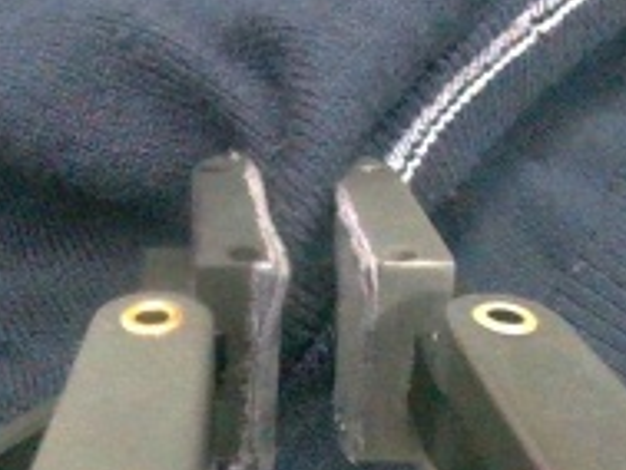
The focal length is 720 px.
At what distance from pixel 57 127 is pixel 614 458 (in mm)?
88

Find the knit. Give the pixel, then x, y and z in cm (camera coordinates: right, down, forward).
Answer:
(306, 183), at (-0.1, -0.8, 11.4)

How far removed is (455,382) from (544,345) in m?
0.01

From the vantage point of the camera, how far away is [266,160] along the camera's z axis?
4.64 inches

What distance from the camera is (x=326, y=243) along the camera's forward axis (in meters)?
0.12

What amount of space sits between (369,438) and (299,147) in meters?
0.05

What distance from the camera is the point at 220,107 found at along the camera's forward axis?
119mm

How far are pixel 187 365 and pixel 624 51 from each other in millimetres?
159

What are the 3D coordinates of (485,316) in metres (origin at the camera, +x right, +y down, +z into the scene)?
(0.020, 0.010, 0.086)

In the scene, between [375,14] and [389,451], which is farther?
[375,14]

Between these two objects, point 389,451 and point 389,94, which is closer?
point 389,451

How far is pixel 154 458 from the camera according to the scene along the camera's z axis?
60 mm

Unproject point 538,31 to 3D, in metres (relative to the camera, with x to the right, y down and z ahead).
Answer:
(0.043, -0.039, 0.146)

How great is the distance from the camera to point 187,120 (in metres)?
0.12

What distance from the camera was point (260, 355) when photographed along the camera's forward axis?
9.3 centimetres

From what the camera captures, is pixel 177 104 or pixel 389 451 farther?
pixel 177 104

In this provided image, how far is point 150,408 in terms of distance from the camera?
0.216 ft

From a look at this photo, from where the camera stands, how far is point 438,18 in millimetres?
132
